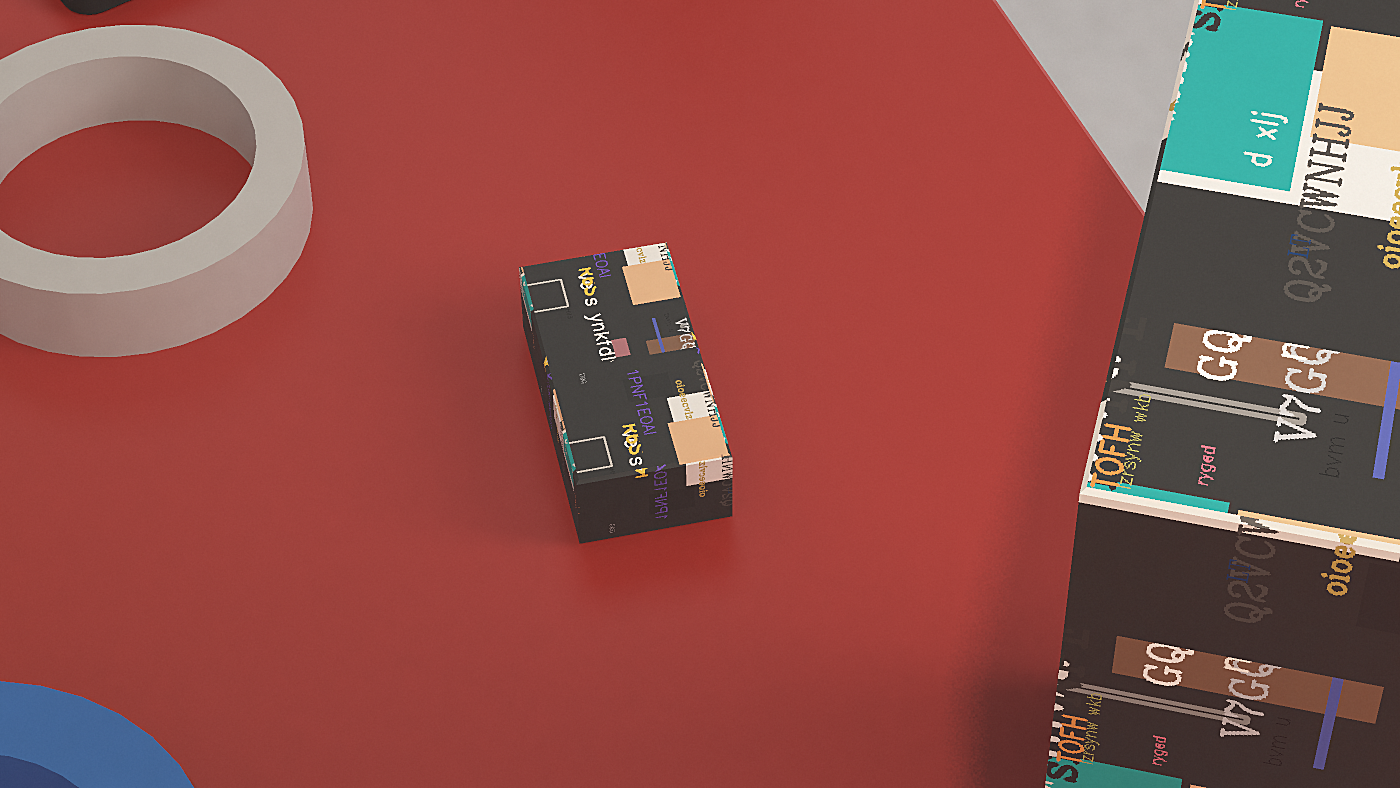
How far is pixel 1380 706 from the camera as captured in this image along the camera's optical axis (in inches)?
19.60

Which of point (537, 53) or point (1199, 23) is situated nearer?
point (1199, 23)

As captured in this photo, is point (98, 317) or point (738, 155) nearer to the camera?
point (98, 317)

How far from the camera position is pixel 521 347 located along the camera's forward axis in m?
0.882

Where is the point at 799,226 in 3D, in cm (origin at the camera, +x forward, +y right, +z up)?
(91.1, 2.7, 4.5)

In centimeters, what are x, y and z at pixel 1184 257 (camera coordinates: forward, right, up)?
(50.9, 7.3, 2.0)

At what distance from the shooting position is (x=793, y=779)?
791 mm

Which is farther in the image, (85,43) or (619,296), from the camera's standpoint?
(85,43)

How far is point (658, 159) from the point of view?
928mm

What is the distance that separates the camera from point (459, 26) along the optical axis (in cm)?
96.4

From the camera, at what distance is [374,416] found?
34.14 inches

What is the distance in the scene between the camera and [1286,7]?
54.6cm

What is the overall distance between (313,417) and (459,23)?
15.2 cm

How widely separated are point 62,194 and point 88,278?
0.062 meters

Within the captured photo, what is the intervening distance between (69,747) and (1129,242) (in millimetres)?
324

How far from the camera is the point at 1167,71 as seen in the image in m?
2.320

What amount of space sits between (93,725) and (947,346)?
0.255 metres
